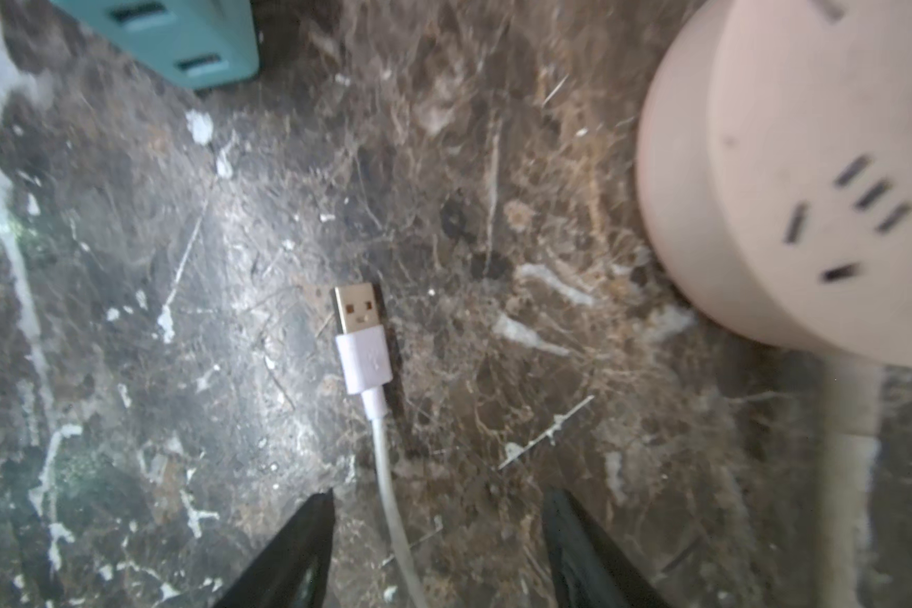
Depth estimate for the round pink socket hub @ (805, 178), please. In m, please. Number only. 0.072
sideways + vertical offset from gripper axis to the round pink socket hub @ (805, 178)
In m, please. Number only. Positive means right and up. +0.075, +0.079
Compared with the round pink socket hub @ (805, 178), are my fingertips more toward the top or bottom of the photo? bottom
